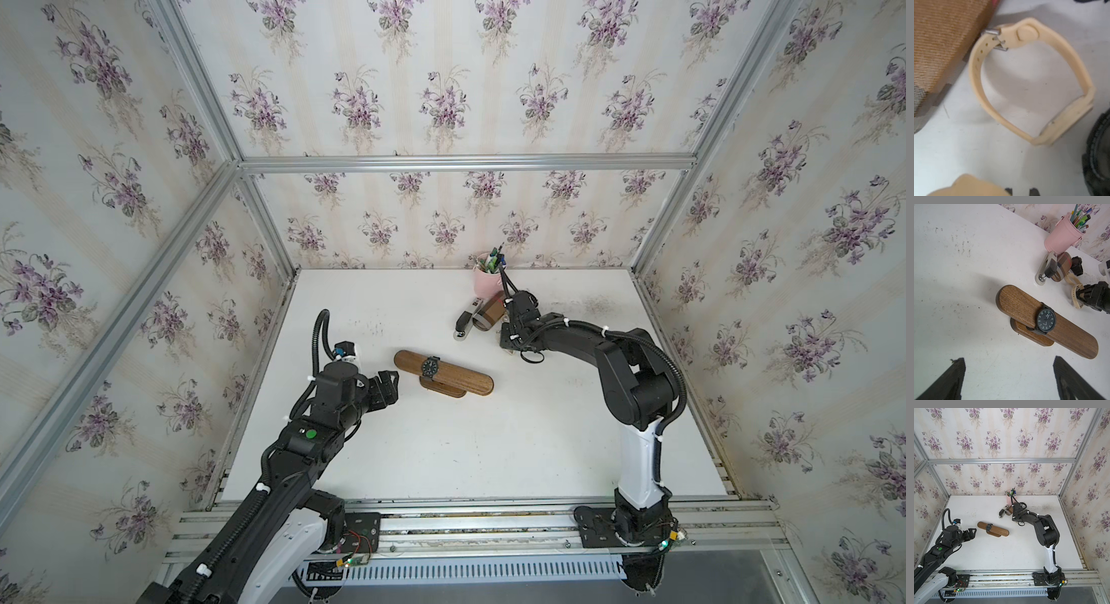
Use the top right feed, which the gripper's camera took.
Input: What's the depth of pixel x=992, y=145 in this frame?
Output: ~11.5 cm
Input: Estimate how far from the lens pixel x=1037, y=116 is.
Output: ~11.1 cm
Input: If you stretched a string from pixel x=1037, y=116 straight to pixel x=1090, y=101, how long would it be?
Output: ~3.9 cm
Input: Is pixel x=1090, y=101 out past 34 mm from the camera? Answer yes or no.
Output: Yes
